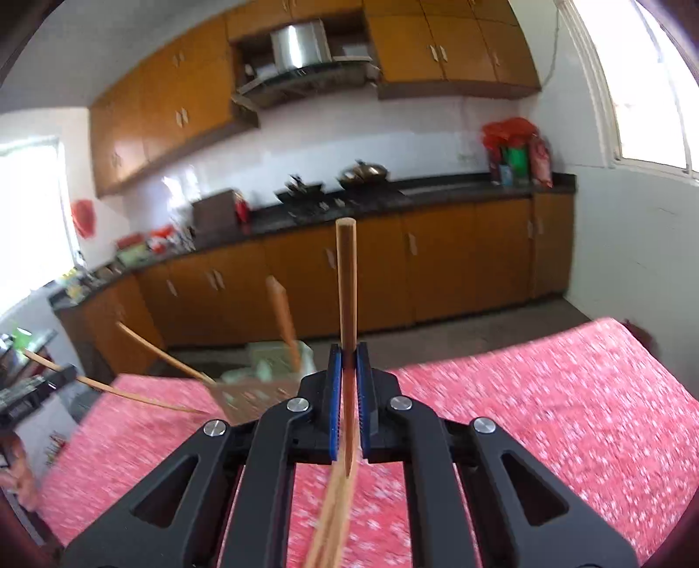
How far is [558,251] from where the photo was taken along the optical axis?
134.0 cm

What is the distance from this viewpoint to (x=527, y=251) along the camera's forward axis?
4.468ft

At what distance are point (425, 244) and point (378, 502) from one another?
4.301 ft

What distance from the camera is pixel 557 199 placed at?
121.7 centimetres

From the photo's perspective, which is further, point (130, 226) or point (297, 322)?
point (130, 226)

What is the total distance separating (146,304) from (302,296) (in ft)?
4.297

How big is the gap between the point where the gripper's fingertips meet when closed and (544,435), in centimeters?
32.4

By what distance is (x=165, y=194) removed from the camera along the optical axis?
6.285 feet

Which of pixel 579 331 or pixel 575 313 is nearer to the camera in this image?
pixel 579 331

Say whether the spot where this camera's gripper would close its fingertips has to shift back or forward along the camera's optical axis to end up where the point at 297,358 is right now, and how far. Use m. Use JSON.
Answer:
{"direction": "forward", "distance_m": 0.155}

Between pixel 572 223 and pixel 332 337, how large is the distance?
1.760 meters

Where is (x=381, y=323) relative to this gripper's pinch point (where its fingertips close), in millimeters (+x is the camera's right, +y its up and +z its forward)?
(195, -206, 1484)

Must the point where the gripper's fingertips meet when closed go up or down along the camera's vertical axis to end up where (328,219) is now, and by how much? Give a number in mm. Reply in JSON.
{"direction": "up", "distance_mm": 367}

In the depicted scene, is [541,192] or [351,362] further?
[541,192]

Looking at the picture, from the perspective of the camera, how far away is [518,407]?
30.3cm

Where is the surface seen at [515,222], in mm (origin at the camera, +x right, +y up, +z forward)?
(951, 350, 1307)

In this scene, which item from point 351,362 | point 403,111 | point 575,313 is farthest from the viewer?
point 403,111

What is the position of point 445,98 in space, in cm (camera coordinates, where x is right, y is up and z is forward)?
(70.4, 135.2, 154.3)

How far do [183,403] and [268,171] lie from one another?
1789 mm

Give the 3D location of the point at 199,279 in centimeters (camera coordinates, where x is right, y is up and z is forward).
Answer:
(-96.2, 2.8, 154.6)

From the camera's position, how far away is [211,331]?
67.16 inches

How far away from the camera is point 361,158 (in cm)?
176.6

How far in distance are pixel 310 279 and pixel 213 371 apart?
0.911 meters

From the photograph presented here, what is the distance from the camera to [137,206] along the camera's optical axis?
6.445ft

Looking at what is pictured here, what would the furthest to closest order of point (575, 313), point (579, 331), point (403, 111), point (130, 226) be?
point (130, 226) > point (403, 111) > point (575, 313) > point (579, 331)

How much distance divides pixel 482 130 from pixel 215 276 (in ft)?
7.006

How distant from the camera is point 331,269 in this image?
1482 millimetres
